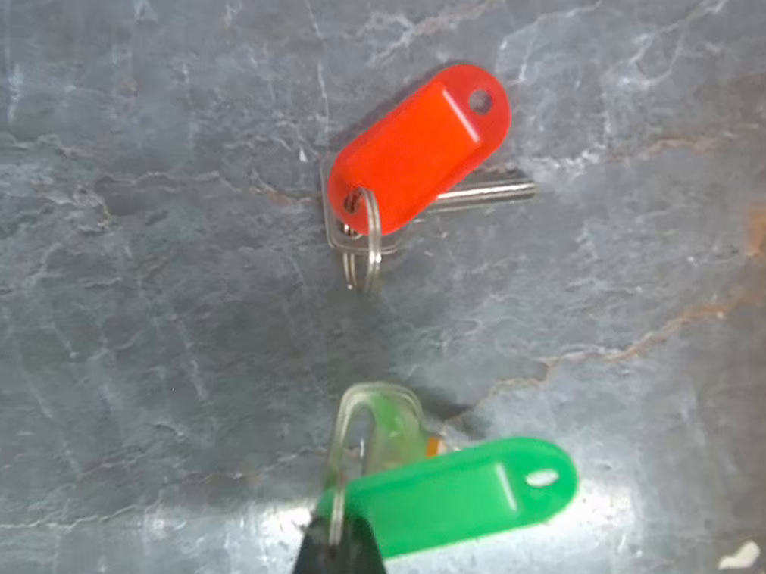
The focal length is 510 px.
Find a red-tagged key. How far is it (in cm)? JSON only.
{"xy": [433, 139], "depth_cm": 12.1}
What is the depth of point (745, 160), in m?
0.13
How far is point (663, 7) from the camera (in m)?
0.13
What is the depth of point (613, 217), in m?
0.13
